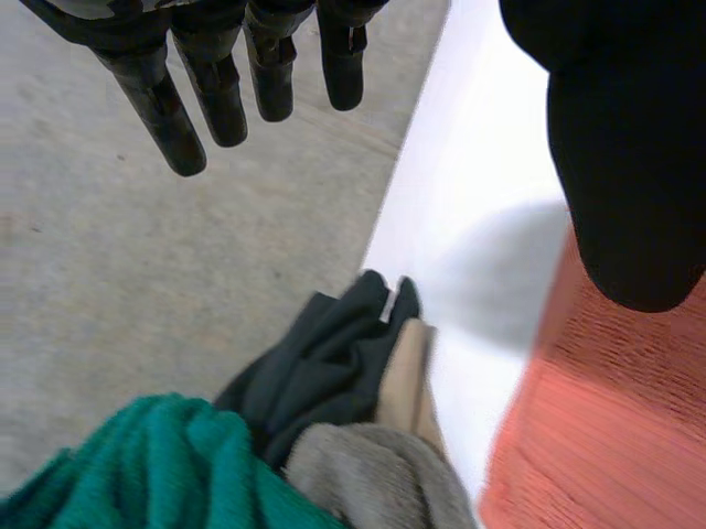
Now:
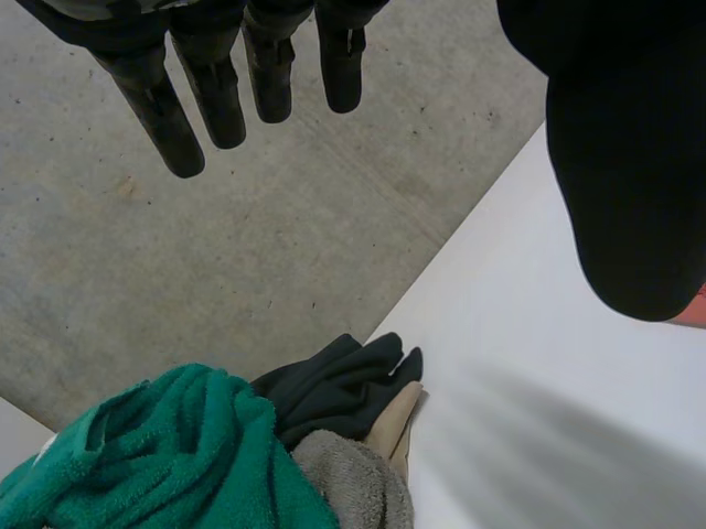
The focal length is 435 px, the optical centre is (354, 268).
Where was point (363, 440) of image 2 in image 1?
[372, 417]
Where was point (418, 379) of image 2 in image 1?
[416, 315]
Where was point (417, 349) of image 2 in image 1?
[406, 279]
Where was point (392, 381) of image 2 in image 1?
[386, 330]
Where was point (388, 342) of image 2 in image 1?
[367, 283]
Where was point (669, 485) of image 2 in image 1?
out of view
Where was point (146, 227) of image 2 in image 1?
[44, 259]
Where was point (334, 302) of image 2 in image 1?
[300, 263]
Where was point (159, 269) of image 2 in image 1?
[82, 301]
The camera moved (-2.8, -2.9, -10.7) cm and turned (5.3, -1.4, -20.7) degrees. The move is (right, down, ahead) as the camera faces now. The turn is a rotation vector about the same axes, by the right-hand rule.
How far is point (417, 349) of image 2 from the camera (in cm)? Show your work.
Same point in image 1: (406, 279)
Lens distortion: small
Without the rotation = (406, 279) rotated by (-5.3, 1.4, 20.7) degrees = (402, 339)
Shift in x = 402 - 417 = -15 px
Pixels from centre = 402 - 354 = 48 px
Depth = (focal length * move right - pixels from centre * move ahead) / shift = (435 * (-2.8) - 48 * (-10.7)) / (-15) = (-1218 - (-513.6)) / (-15) = -704.4 / (-15) = 47.0 cm
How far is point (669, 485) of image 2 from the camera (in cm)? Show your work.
Same point in image 1: out of view, so can't triangulate
Estimated depth ~ 19.2 cm
